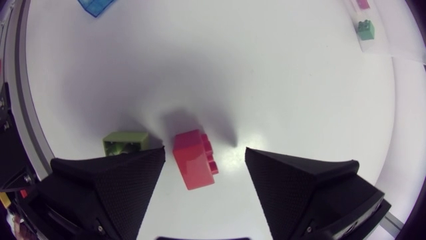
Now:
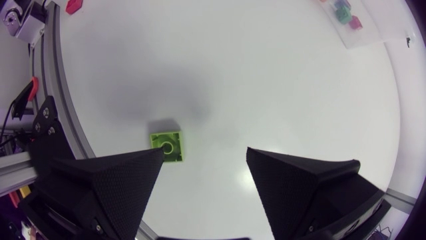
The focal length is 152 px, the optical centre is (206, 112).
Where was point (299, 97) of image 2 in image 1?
[308, 99]
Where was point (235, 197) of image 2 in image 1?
[212, 212]
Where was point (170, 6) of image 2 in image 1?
out of view
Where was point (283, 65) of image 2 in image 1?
[296, 53]
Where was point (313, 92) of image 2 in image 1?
[325, 95]
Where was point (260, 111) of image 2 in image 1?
[257, 113]
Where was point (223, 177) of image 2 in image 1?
[199, 193]
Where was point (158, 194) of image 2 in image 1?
hidden
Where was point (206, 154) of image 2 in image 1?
hidden
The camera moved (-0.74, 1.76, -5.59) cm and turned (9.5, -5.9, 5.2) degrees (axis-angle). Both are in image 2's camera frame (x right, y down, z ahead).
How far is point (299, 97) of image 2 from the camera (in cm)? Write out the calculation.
Match in image 1: (308, 99)
Lens distortion: too large to triangulate
Depth by eye ≈ 17.5 cm
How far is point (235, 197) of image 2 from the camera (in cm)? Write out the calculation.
Match in image 1: (212, 212)
Lens distortion: too large to triangulate
Depth by eye ≈ 17.1 cm
